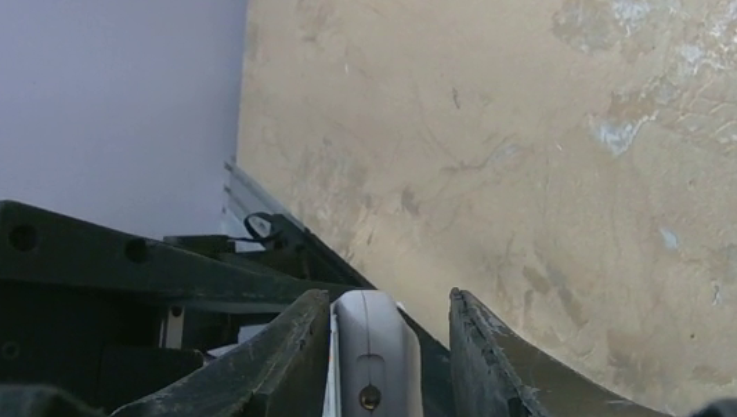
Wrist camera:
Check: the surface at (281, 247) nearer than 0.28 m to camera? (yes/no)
no
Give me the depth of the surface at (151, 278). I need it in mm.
192 mm
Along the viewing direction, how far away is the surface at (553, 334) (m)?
0.269 m
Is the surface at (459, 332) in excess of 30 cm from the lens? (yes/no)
no
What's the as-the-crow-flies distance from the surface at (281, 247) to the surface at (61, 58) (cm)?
33.4 cm
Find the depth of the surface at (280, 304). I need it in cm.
20.3 cm
